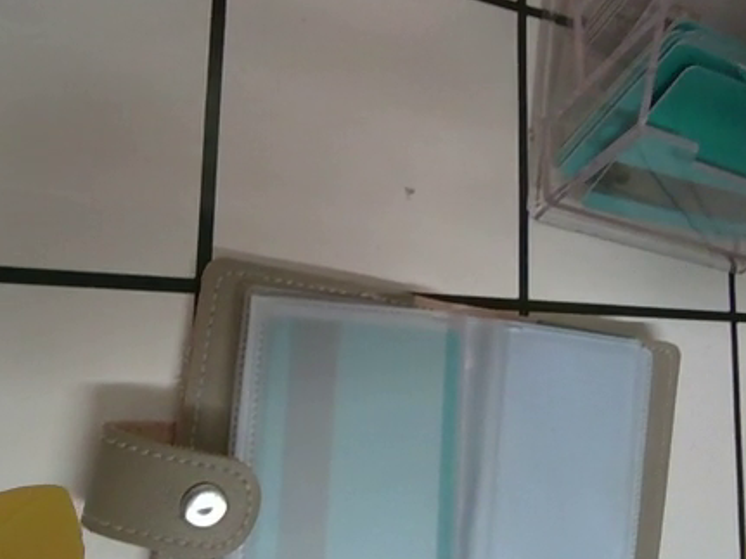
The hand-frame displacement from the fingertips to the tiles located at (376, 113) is 0.011 m to the left, 0.024 m up and 0.131 m forward.
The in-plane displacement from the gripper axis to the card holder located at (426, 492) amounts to 0.004 m to the right and 0.063 m down.
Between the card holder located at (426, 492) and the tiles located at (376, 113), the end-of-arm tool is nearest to the card holder.
